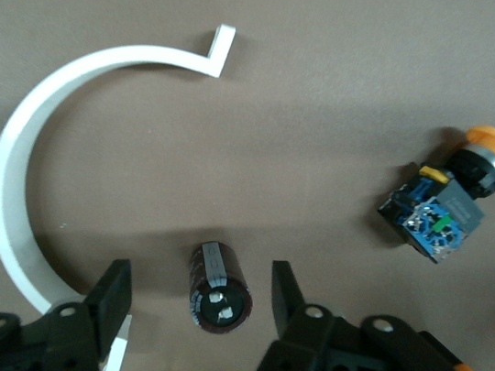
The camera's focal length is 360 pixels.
Is the capacitor at pixel (221, 300) more than 0.039 m in width? -> no
Along the viewing direction, how far away is the capacitor at pixel (221, 300)? Answer in m. -> 0.161
